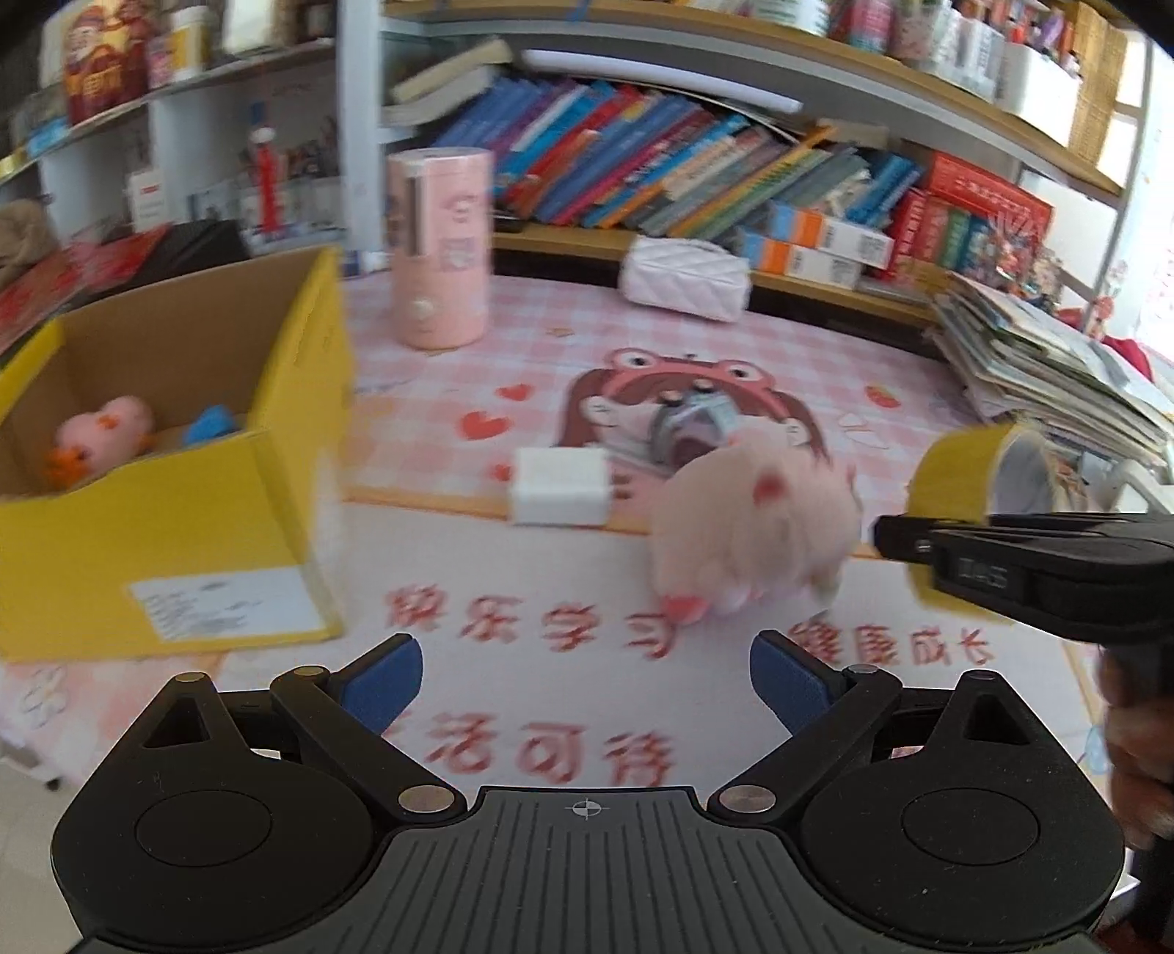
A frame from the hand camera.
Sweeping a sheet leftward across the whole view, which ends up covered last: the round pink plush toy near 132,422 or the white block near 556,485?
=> the round pink plush toy
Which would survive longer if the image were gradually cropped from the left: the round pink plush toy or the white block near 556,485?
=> the white block
